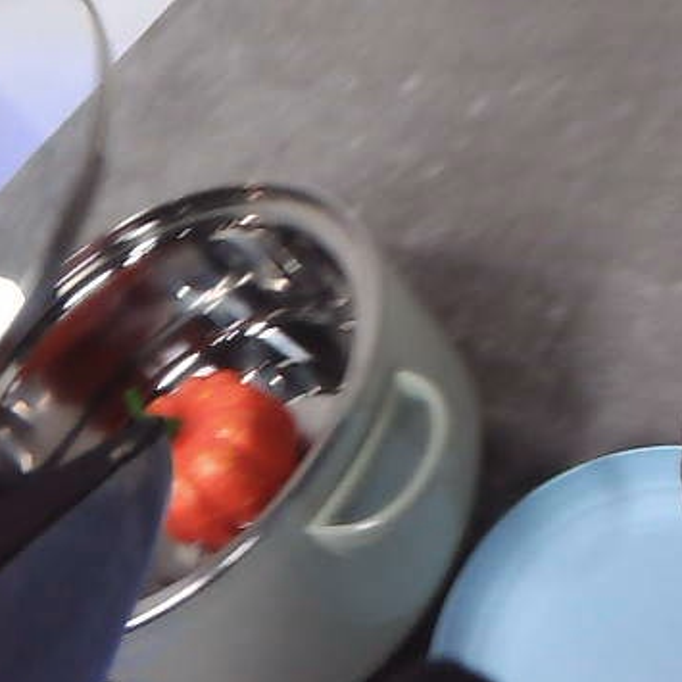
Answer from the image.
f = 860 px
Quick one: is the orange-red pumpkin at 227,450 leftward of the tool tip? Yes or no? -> Yes
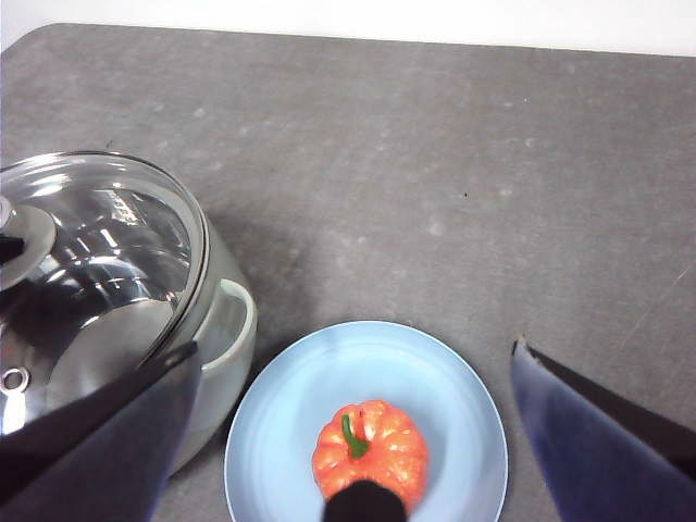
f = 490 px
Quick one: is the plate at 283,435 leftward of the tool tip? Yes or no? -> Yes
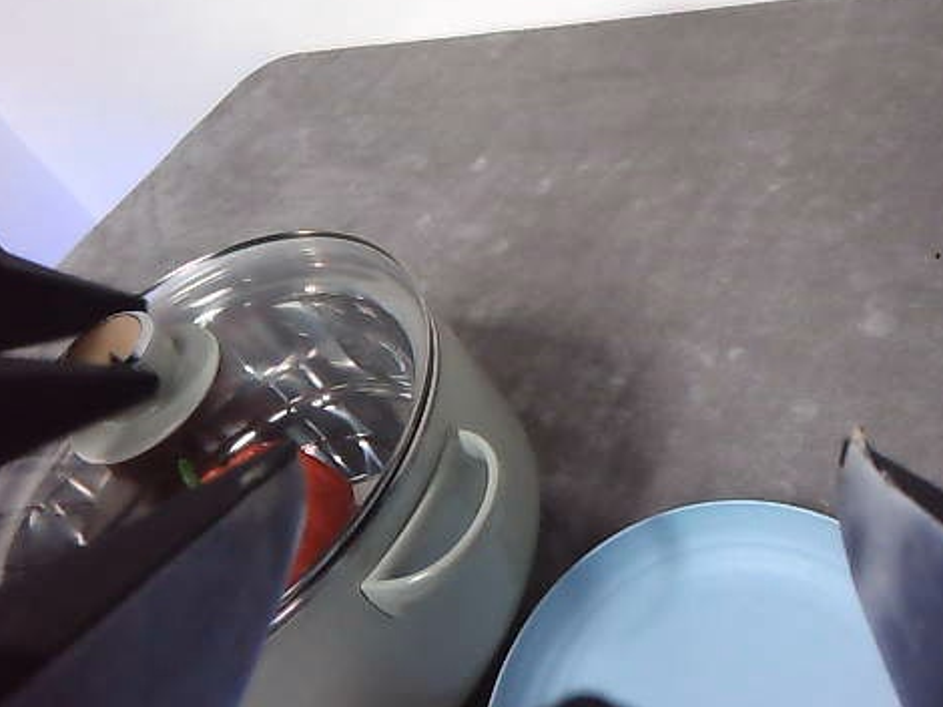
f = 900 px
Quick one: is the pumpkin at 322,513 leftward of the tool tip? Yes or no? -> Yes
